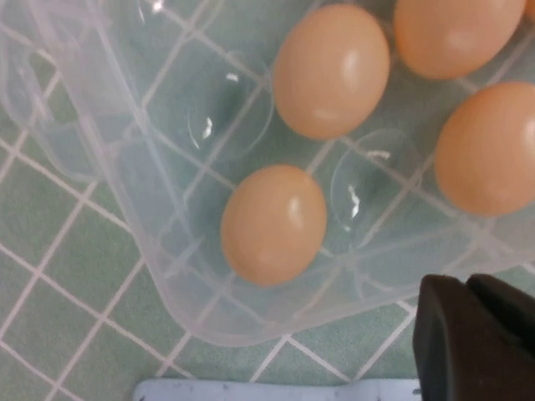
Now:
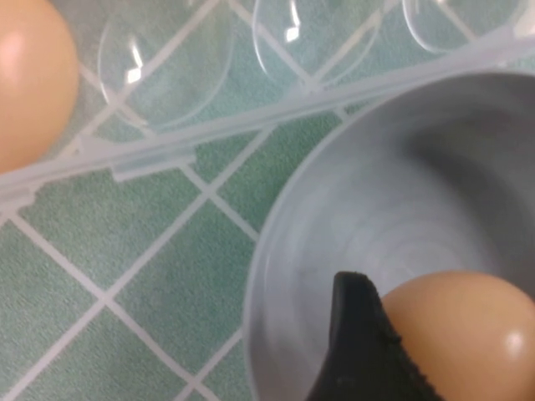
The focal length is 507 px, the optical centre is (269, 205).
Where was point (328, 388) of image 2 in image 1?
on the gripper
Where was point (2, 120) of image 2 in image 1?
out of view
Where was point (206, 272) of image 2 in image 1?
out of view
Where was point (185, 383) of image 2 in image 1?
out of view
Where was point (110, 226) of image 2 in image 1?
out of view
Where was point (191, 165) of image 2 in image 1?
out of view
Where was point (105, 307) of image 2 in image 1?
out of view
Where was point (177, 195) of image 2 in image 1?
out of view
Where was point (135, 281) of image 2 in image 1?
out of view
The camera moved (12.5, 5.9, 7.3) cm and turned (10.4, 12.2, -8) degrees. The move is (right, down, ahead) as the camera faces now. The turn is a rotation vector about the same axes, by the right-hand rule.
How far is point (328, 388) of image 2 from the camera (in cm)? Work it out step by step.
Same point in image 1: it moves with the camera, so can't triangulate
Depth ≈ 6.7 cm
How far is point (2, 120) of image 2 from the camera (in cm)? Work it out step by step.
Same point in image 1: out of view, so can't triangulate
Depth ≈ 12.6 cm
